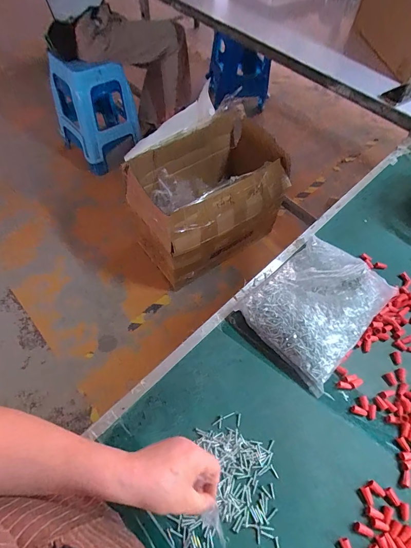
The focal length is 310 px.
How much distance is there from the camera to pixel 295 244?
707 mm

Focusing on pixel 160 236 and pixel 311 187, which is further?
pixel 311 187

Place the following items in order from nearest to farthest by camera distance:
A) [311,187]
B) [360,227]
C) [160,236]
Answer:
[360,227] → [160,236] → [311,187]

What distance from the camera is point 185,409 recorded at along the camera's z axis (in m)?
0.512

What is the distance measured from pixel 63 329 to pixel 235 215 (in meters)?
0.937

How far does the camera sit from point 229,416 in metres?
0.507

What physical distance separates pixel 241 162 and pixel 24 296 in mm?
1268

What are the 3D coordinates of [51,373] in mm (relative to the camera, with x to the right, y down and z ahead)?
(-633, 409, 1277)

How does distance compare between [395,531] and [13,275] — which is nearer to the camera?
[395,531]

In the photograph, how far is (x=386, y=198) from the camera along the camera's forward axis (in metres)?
0.789

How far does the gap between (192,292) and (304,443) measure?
1016mm

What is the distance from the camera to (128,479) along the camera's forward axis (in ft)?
1.087

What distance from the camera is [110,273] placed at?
1.528 metres

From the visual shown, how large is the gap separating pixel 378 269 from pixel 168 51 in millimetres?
1572

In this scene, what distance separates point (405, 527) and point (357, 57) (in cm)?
162.1

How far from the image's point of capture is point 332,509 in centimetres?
44.7

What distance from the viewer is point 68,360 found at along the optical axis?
4.285 feet

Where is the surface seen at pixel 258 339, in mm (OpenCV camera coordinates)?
(98, 121, 578)

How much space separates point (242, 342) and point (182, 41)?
5.555ft

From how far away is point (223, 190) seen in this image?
3.850 ft

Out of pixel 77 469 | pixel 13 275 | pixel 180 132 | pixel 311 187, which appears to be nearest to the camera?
pixel 77 469

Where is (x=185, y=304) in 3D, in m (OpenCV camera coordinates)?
(-0.091, 0.141, 1.434)

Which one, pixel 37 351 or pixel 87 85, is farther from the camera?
pixel 87 85
